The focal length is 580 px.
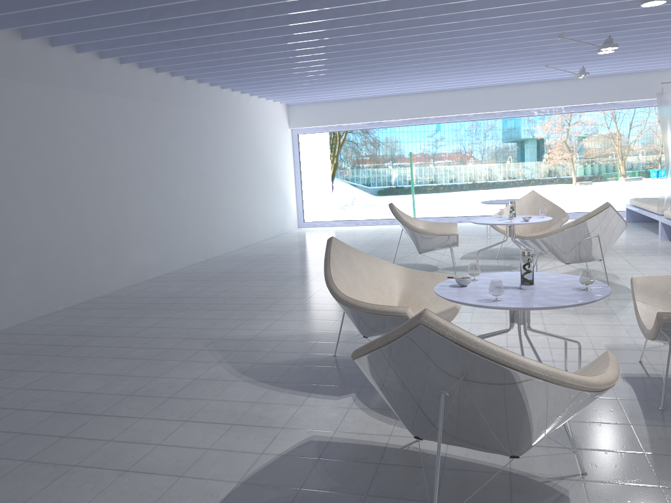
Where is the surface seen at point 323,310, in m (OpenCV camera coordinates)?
(-0.10, 0.49, 4.84)

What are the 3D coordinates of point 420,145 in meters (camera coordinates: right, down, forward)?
(1.85, -2.30, 12.64)

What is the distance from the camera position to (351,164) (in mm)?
13113

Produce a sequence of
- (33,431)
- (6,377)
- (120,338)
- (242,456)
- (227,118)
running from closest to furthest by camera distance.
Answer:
(242,456)
(33,431)
(6,377)
(120,338)
(227,118)

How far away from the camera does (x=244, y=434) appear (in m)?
2.63

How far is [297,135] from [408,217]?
18.6 feet

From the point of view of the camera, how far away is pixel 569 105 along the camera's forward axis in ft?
33.2

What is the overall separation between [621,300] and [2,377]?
4.45 meters

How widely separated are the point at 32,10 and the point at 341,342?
362 centimetres

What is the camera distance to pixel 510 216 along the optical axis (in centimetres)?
572

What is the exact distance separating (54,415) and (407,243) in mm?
6214

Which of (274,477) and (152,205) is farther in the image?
(152,205)

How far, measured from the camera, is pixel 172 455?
2.47m

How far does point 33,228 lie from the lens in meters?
5.21

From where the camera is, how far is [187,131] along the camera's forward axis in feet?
25.6

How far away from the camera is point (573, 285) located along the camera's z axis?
2829mm

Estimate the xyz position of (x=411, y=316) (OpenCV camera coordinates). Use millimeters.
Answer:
(373, 321, 2862)

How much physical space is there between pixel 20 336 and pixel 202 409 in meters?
2.47

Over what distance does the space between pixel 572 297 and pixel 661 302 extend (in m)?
0.86

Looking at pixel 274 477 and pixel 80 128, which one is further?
pixel 80 128

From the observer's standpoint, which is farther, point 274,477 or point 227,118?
point 227,118

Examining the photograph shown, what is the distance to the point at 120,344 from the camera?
4.21 m

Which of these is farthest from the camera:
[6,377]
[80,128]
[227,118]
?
[227,118]
